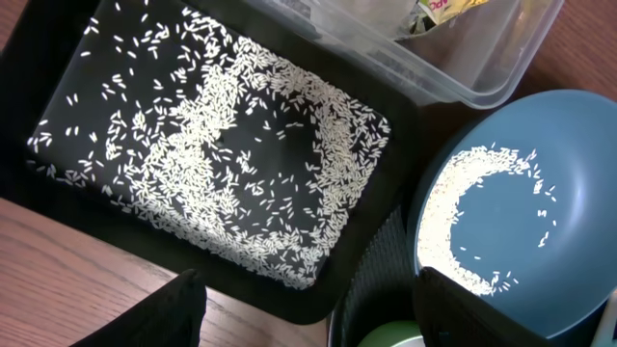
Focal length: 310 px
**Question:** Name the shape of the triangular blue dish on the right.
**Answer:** Round

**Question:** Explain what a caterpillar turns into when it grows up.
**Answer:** A caterpillar turns into a butterfly or a moth.

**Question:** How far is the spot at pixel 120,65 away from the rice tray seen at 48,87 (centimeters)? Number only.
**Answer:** 5.3

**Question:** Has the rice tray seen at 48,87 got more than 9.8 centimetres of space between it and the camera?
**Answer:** Yes.

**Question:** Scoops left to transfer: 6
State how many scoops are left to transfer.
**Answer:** There are 6 scoops left to transfer.

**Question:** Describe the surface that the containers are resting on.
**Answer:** They are on a brown surface with a wood grain.

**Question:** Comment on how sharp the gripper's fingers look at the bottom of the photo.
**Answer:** Dark and blurry.

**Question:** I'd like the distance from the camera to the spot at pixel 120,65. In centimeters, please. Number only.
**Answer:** 23.8

